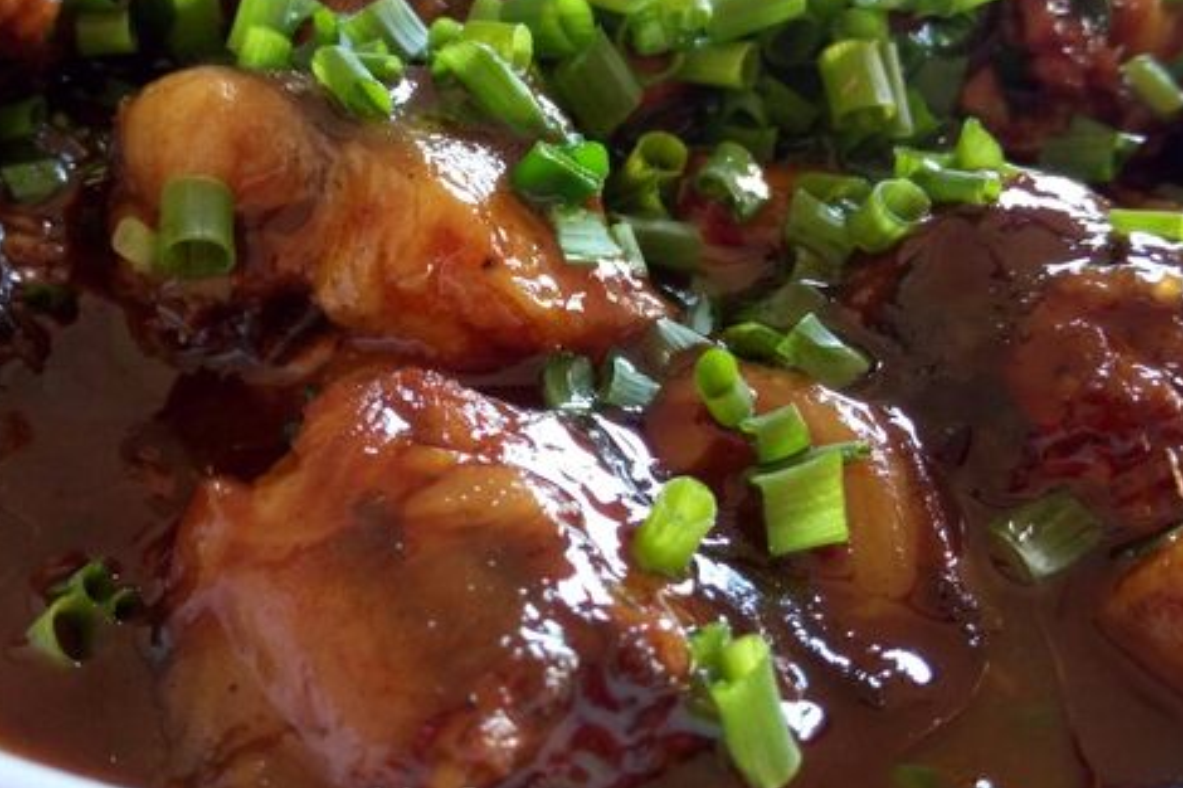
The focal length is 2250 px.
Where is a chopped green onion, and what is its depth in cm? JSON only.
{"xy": [748, 708], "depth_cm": 16.9}
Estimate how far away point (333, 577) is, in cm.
17.4
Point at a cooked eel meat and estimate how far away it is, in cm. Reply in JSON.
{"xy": [366, 227], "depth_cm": 20.2}
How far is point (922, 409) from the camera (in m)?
0.203
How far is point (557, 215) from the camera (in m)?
0.204
